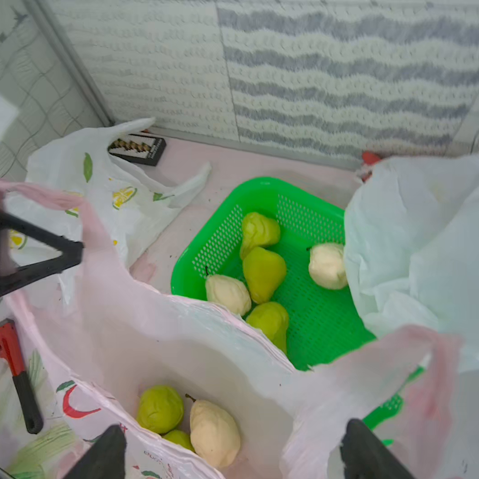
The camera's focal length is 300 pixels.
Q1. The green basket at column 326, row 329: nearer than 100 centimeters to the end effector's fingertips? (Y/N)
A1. Y

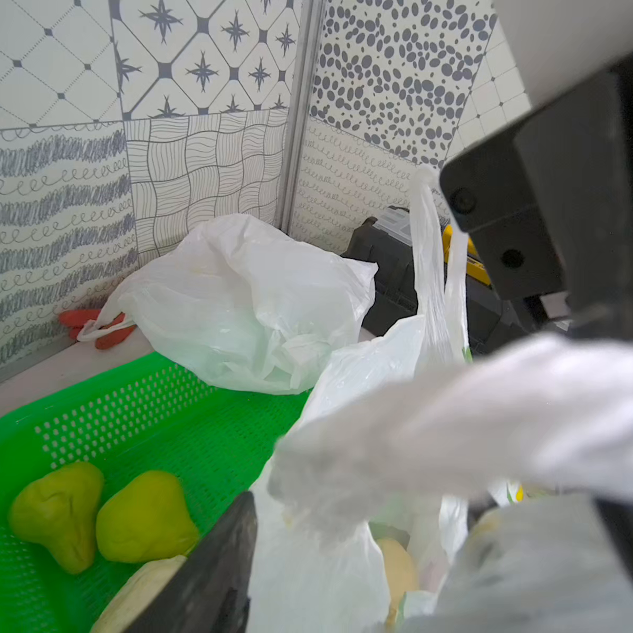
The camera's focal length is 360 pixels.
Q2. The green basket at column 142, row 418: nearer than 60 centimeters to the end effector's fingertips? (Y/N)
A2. Y

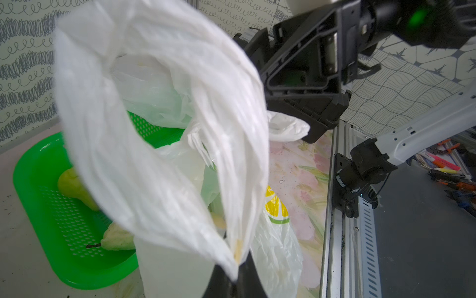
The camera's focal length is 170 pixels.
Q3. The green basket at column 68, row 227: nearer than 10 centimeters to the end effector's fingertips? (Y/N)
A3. N

